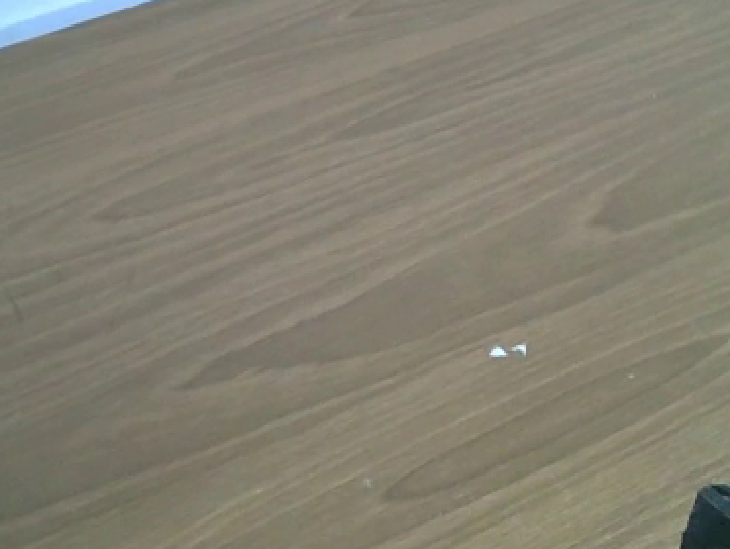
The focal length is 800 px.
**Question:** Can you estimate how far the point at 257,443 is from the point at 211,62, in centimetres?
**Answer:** Somewhere around 20.4 centimetres.

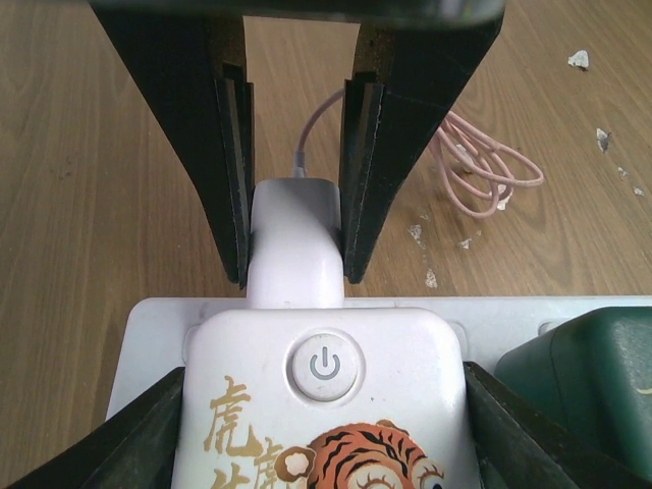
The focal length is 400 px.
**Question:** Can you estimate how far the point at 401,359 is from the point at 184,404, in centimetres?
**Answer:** Somewhere around 4.2 centimetres.

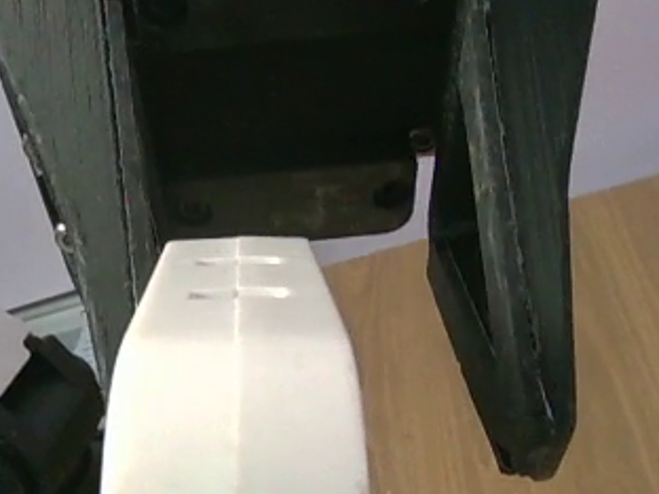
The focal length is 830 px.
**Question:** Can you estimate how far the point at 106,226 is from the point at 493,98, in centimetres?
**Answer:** Somewhere around 5.7 centimetres.

